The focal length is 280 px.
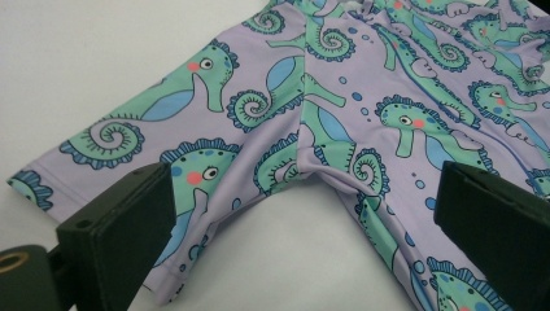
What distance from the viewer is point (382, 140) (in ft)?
0.64

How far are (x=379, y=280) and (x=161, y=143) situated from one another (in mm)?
141

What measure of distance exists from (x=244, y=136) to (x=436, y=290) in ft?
0.44

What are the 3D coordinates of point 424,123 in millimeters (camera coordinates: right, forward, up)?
(113, 212, 24)

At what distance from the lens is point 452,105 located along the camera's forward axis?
0.23 metres

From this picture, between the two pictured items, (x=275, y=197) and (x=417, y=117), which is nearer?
(x=275, y=197)

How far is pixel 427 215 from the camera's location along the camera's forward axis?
0.17m

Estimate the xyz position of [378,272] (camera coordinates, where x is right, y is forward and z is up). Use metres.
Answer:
(0.054, 0.146, -0.061)

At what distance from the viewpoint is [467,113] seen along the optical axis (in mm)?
226

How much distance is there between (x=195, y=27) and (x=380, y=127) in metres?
0.16

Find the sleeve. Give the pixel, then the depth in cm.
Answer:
(195, 109), 18.0 cm

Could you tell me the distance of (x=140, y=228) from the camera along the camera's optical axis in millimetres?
71

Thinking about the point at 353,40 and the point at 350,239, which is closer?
the point at 350,239

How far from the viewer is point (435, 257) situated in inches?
6.14

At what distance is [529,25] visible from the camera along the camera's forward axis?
348mm

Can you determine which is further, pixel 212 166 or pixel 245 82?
pixel 245 82

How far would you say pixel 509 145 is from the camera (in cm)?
21.4

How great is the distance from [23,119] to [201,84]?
0.329 feet
